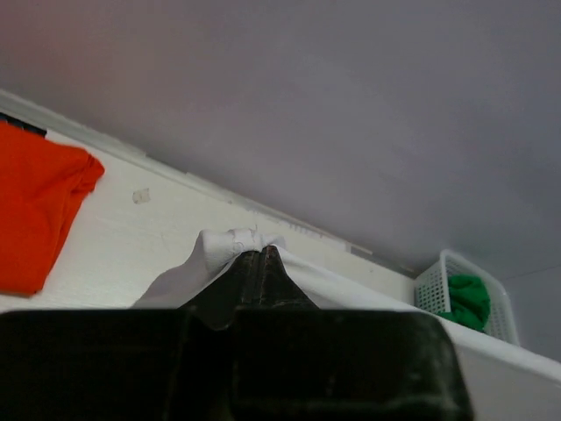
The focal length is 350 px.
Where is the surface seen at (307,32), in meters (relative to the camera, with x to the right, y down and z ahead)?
(0.038, -0.206, 0.387)

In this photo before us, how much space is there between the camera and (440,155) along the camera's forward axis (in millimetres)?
530

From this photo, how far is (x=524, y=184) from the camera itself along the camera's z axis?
0.566 m

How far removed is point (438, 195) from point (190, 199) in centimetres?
43.7

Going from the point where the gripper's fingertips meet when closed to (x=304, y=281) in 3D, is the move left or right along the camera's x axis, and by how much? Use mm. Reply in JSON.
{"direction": "right", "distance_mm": 23}

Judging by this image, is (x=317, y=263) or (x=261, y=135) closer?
(x=261, y=135)

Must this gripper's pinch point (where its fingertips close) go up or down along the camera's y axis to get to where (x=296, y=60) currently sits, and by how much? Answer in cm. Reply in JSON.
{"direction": "up", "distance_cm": 20.3}

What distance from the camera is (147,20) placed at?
0.393 meters

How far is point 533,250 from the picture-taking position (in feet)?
2.432

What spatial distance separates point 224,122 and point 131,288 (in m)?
0.275

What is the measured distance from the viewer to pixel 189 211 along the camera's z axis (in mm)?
574

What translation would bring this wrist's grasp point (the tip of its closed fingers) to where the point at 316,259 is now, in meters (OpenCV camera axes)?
(0.091, 0.074, 0.540)

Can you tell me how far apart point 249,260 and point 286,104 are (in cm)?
39.5

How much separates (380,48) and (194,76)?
0.237 metres

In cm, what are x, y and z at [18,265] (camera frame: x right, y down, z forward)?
(-29.2, 5.9, 39.0)

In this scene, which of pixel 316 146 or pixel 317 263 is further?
pixel 317 263

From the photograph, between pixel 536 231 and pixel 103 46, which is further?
pixel 536 231

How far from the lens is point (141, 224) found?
521mm

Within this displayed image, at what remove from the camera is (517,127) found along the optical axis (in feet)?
1.539

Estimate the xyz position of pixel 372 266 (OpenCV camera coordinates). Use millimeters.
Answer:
(220, 117, 770)

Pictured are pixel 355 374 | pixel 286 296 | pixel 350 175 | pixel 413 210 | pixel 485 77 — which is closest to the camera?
pixel 355 374

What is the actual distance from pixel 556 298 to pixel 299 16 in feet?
2.764

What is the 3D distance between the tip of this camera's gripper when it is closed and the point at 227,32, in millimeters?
340

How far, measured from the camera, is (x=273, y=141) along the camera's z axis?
1.773 feet

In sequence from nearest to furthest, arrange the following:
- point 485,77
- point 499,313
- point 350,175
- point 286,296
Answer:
point 286,296, point 485,77, point 350,175, point 499,313

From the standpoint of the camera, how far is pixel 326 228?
0.741 metres

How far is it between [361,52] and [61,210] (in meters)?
0.421
